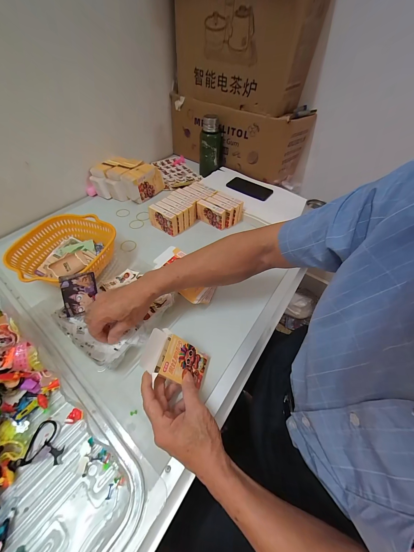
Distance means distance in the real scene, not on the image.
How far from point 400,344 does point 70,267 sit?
24.11 inches

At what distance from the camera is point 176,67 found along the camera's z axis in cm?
80.2

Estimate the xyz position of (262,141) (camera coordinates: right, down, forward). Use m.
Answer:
(0.217, -0.525, 0.836)

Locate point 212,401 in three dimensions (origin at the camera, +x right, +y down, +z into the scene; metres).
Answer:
(0.009, 0.220, 0.377)

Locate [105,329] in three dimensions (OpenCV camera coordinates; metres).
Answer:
(-0.198, 0.104, 0.418)

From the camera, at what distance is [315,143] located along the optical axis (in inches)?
40.64

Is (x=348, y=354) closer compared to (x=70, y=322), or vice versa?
(x=348, y=354)

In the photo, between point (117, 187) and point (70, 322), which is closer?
point (70, 322)

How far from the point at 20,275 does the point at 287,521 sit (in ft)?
1.87

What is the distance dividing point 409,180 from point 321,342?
201 millimetres

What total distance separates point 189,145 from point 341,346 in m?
1.08

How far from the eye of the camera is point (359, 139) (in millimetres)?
1144

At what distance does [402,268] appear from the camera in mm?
213

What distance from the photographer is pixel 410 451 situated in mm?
172

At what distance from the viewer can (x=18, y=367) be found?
14.20 inches

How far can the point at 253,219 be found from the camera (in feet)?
2.31

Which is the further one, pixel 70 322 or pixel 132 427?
pixel 70 322

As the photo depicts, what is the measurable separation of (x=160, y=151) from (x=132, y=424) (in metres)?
1.18

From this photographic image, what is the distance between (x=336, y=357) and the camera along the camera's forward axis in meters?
0.27

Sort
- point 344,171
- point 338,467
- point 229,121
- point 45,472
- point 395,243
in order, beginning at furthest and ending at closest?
1. point 344,171
2. point 229,121
3. point 45,472
4. point 338,467
5. point 395,243

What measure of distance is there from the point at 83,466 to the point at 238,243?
1.355 feet

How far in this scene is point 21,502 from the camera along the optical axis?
0.29 m

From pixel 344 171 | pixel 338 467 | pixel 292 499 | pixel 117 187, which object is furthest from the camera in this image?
pixel 344 171
